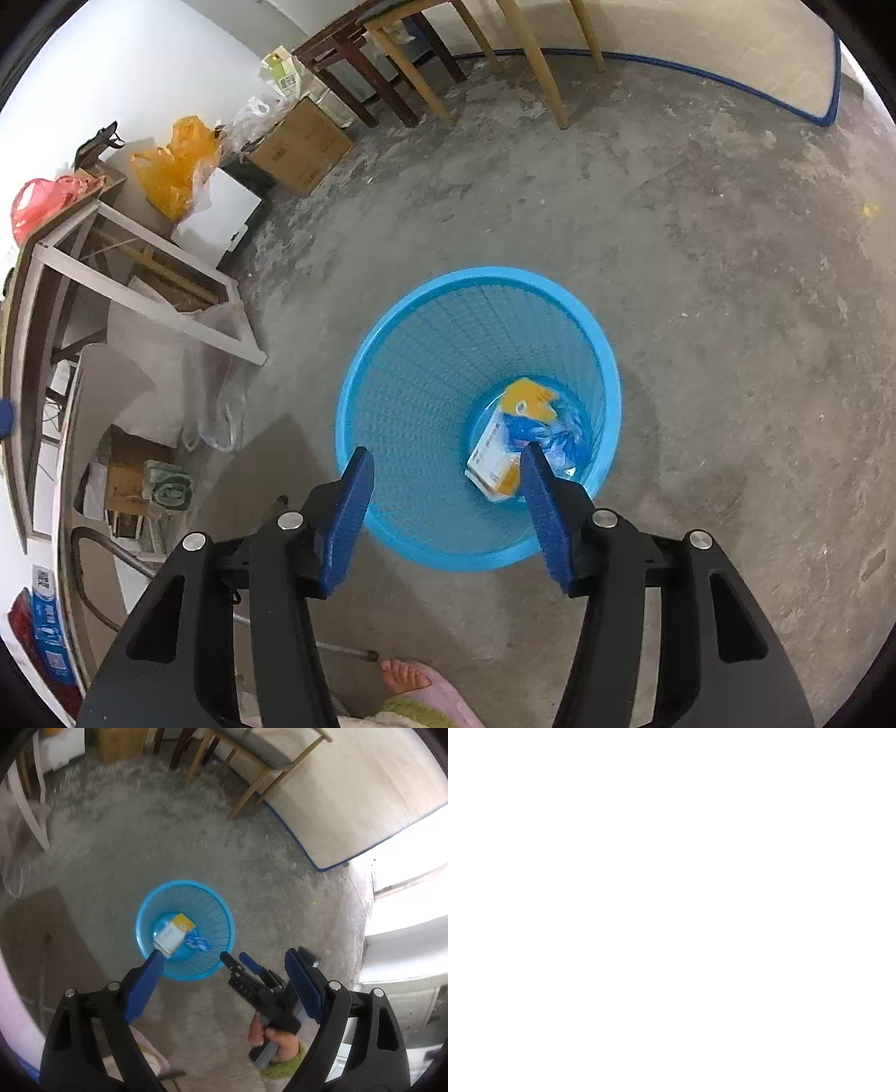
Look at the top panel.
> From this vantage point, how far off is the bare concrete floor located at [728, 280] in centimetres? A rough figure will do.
36 centimeters
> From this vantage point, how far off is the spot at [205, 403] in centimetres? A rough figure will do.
86 centimeters
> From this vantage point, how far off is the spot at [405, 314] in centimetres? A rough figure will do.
34 centimeters
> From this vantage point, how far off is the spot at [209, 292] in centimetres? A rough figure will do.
118 centimeters
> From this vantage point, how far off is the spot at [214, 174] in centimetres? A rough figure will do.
104 centimeters
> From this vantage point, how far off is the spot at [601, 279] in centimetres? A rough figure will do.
46 centimeters
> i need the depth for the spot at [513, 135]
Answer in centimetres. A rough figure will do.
66 centimeters
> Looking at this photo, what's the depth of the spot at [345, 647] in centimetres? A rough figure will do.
45 centimeters
